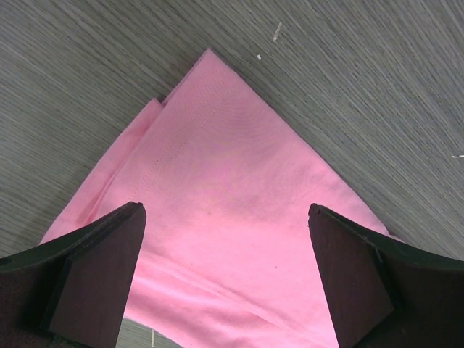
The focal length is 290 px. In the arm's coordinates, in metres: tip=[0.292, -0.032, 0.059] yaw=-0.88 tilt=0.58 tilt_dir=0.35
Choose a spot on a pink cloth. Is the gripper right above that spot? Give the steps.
Pink cloth: pixel (226, 180)
Where the gripper would land: (212, 181)
Gap right in the image ~ 0.010 m
Gap up in the image ~ 0.000 m
Image right, in the arm's axes = (cos(yaw), sin(yaw)) = (cos(-0.88), sin(-0.88)) = (0.637, -0.771)
Image up, in the arm's axes = (-sin(yaw), cos(yaw)) = (0.771, 0.637)
Move = gap right * image right + gap up * image up = 0.010 * (0.637, -0.771) + 0.000 * (0.771, 0.637) = (0.006, -0.008) m
Target = tip + move = (0.292, -0.032) + (0.006, -0.008) = (0.298, -0.040) m
Length of the move = sqrt(0.006**2 + (-0.008)**2) = 0.010 m
Lined up (within 0.02 m)? 0.010 < 0.02, so yes
